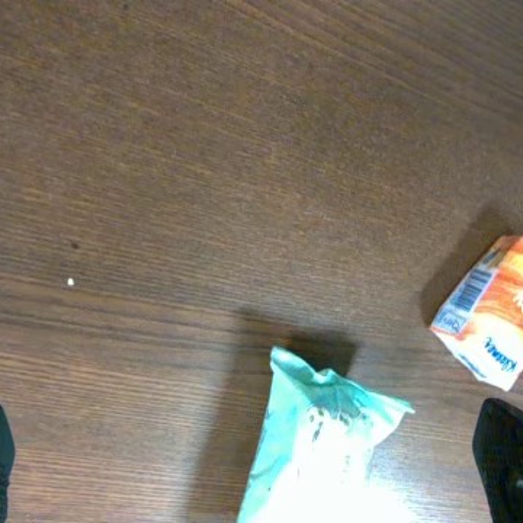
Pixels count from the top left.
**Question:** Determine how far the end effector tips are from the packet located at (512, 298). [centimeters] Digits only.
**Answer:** 22.0

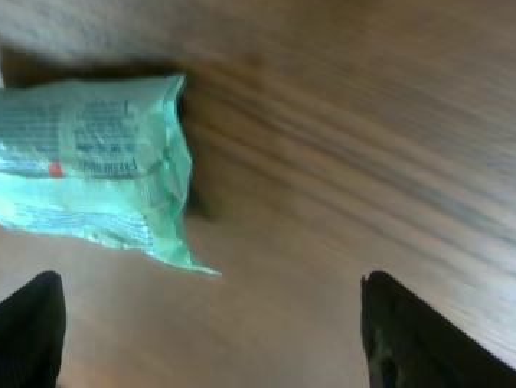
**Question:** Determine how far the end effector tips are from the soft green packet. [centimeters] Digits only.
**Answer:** 8.3

